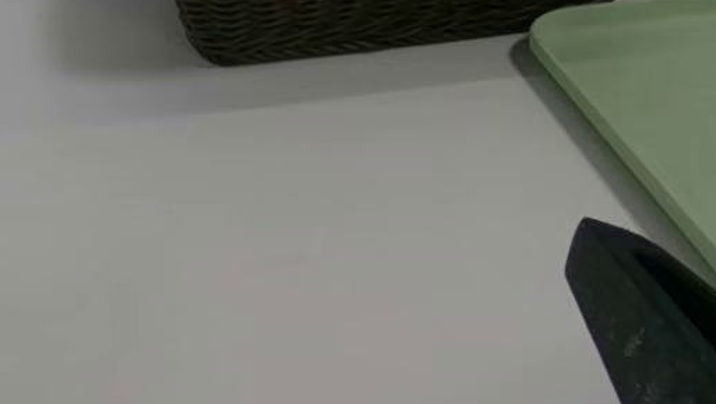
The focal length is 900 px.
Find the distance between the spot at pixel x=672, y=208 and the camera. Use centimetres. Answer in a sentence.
The z-distance from the camera to the spot at pixel x=672, y=208 is 38.2 centimetres.

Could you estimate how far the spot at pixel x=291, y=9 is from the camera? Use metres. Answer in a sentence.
The distance between the lens and the spot at pixel x=291, y=9 is 0.483 metres.

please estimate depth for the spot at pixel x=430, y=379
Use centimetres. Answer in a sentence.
The spot at pixel x=430, y=379 lies at roughly 31.1 centimetres from the camera.

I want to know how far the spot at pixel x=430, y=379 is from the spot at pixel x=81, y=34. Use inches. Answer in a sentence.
The straight-line distance between the spot at pixel x=430, y=379 and the spot at pixel x=81, y=34 is 13.7 inches.

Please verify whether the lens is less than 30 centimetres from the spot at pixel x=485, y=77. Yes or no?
no

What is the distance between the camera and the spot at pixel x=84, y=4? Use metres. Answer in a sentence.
From the lens, the spot at pixel x=84, y=4 is about 0.585 metres away.

